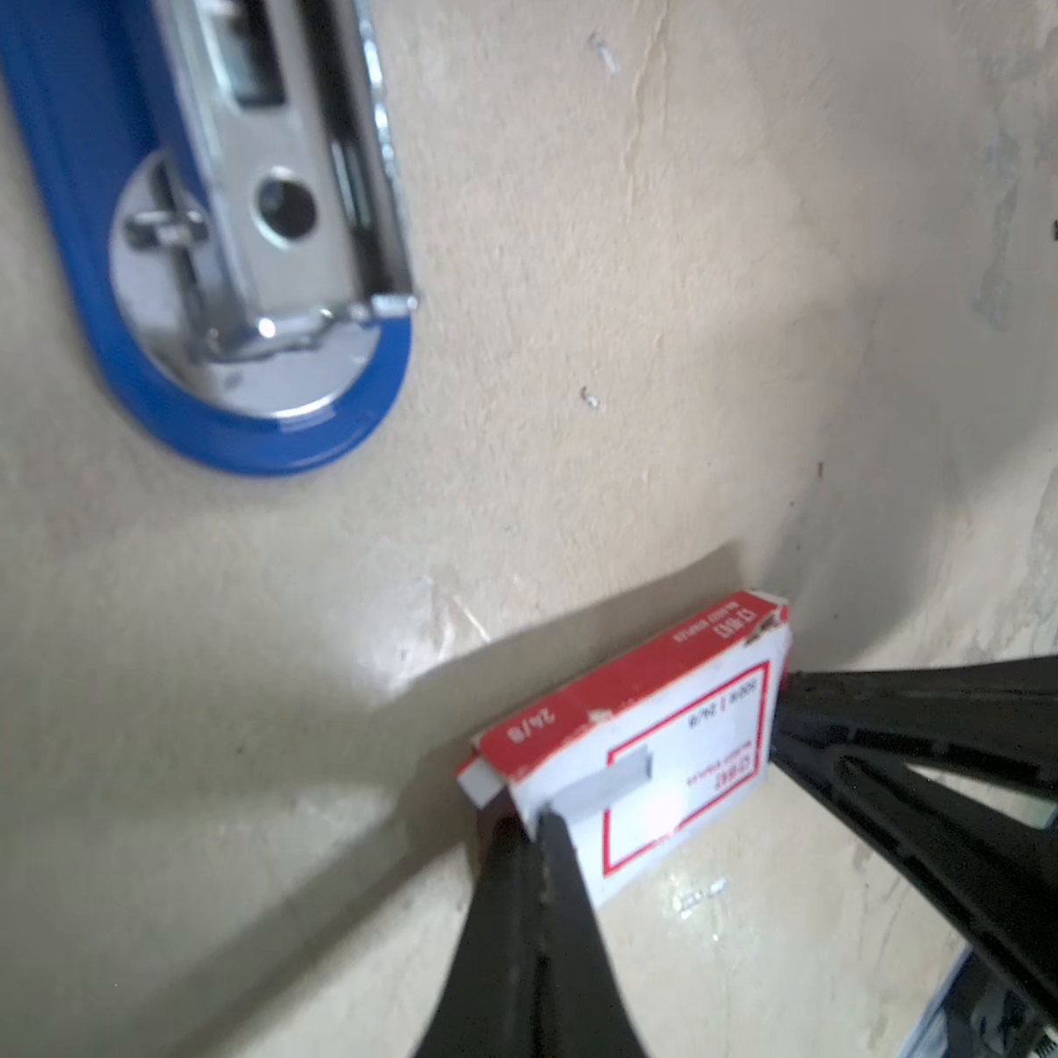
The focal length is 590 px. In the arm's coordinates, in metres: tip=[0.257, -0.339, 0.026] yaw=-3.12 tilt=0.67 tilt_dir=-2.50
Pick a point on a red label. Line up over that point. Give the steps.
Red label: pixel (541, 729)
Spot straight below the gripper: (483, 811)
Gap right in the image ≈ 0.004 m
Gap up in the image ≈ 0.018 m
Image right, in the arm's axes = (cos(yaw), sin(yaw)) = (cos(-3.12), sin(-3.12)) = (-1.000, -0.022)
Image up, in the arm's axes = (-sin(yaw), cos(yaw)) = (0.022, -1.000)
Move = gap right × image right + gap up × image up = 0.004 × (-1.000, -0.022) + 0.018 × (0.022, -1.000) = (-0.004, -0.018) m
New position = tip + move = (0.257, -0.339) + (-0.004, -0.018) = (0.253, -0.357) m
Distance to move = √((-0.004)² + (-0.018)²) = 0.018 m
Lined up already (within 0.02 m)? 0.018 < 0.02, so yes
